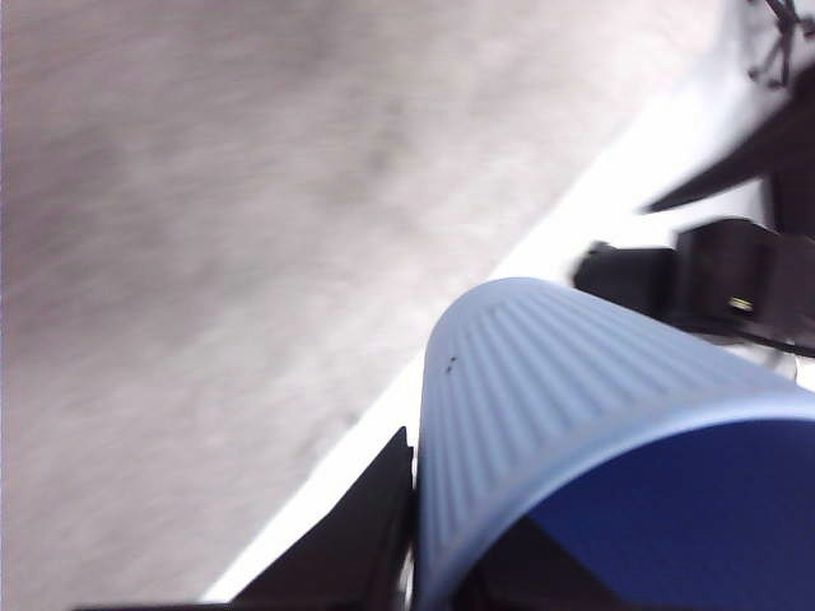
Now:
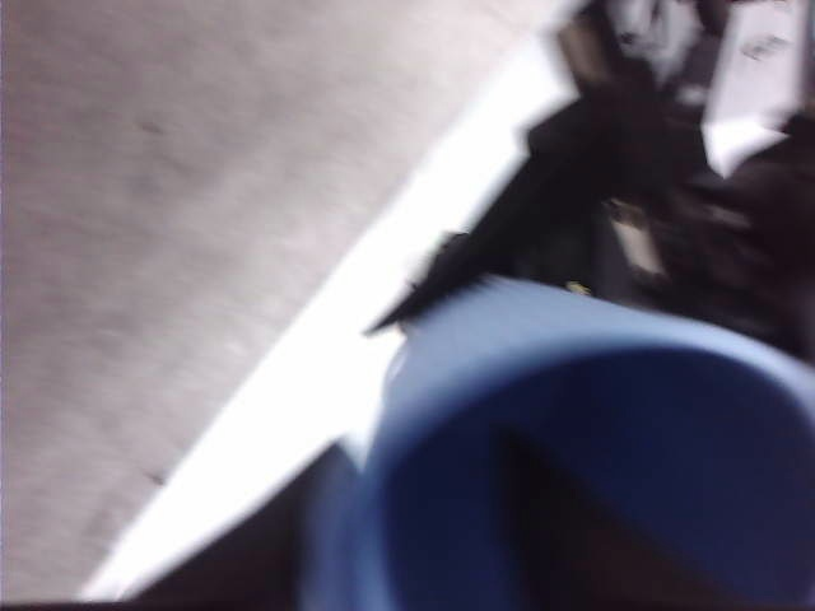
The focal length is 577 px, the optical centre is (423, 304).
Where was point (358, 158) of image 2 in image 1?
[537, 158]
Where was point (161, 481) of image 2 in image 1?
[354, 419]
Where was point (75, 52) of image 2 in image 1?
[347, 39]
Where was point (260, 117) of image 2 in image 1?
[469, 112]
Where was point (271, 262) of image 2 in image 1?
[458, 245]
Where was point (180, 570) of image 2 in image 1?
on the gripper
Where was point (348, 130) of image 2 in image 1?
[533, 131]
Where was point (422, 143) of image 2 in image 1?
[590, 150]
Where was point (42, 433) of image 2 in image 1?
[281, 362]
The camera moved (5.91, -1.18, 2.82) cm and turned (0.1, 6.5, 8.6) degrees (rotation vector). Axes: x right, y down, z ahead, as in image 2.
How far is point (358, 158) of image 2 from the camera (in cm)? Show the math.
Same point in image 1: (537, 158)
Lens distortion: small
Without the rotation = (537, 158) rotated by (-0.1, -6.5, -8.6) degrees = (448, 151)
Disparity in x = 448 - 358 = 90 px
Pixels from centre = 448 - 423 = 25 px
Depth = (focal length · move right - pixels from centre · move ahead) / disparity = (577 · 5.91 - 25 · 2.82) / 90 = (3410.07 - 70.5) / 90 = 3339.57 / 90 = 37.1 cm
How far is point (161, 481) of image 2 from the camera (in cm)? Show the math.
Same point in image 1: (354, 419)
Lens distortion: small
Without the rotation = (354, 419) rotated by (-0.1, -6.5, -8.6) degrees = (305, 436)
Disparity in x = 305 - 161 = 144 px
Pixels from centre = 305 - 423 = -118 px
Depth = (focal length · move right - pixels from centre · move ahead) / disparity = (577 · 5.91 - (-118) · 2.82) / 144 = (3410.07 - (-332.76)) / 144 = 3742.83 / 144 = 26.0 cm
